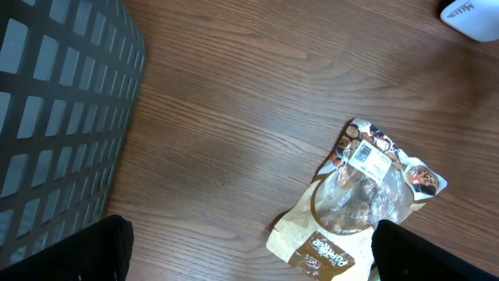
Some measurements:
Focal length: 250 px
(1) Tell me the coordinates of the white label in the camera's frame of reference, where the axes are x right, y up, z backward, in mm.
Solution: 164, -27, -347
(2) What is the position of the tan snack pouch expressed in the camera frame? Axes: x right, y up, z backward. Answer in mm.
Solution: 170, -58, -344
